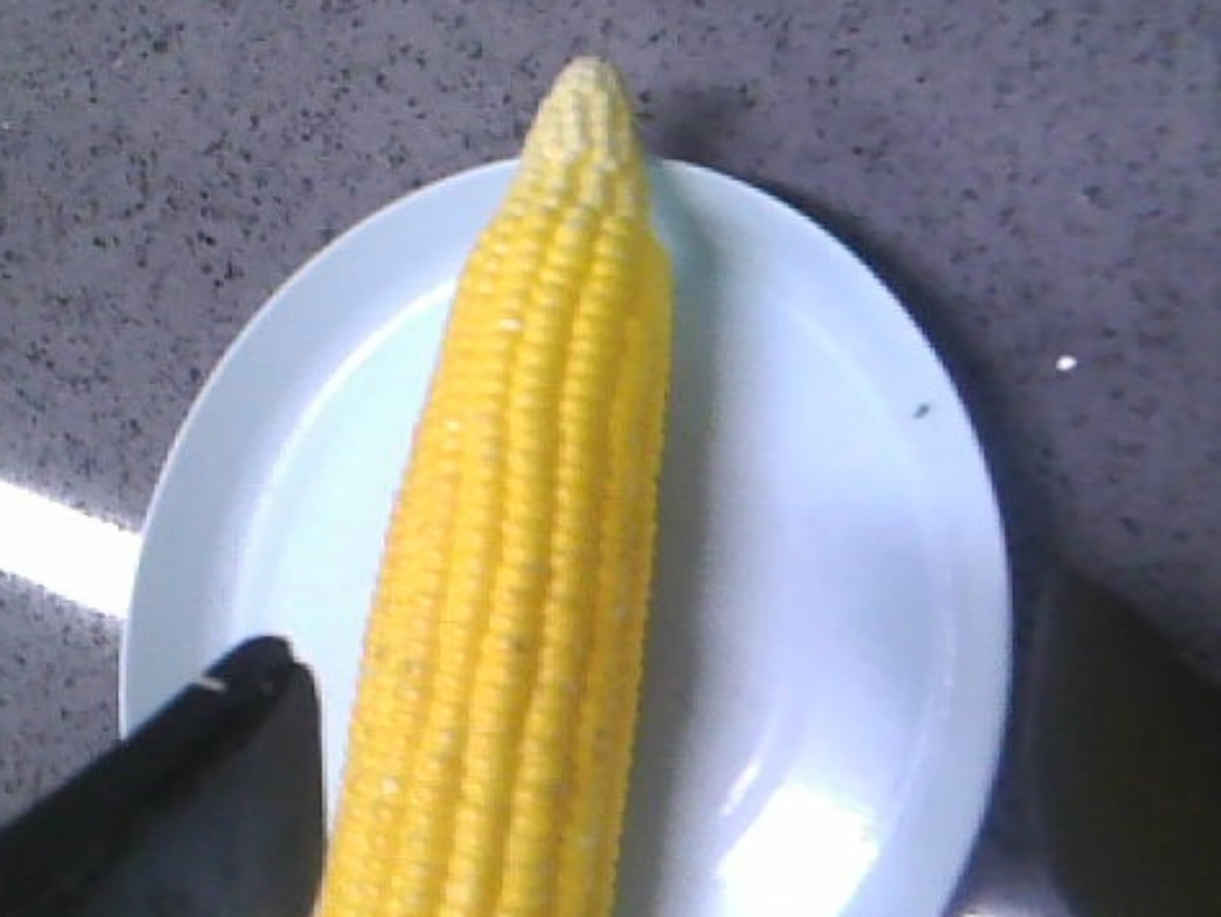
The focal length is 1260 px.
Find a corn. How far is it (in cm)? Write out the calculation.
Location: (524, 637)
Edges: (390, 529), (652, 571)
Apparent size = sqrt((652 - 390)^2 + (571 - 529)^2) = 265 px
Real size ≈ 4.6 cm
Depth = focal length * real size / apparent size = 1260 * 4.6 / 265 = 21.9 cm
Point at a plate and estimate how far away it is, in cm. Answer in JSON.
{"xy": [843, 560], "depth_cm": 22.5}
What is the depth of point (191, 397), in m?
0.303
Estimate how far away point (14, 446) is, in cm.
32.3
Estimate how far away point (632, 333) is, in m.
0.217
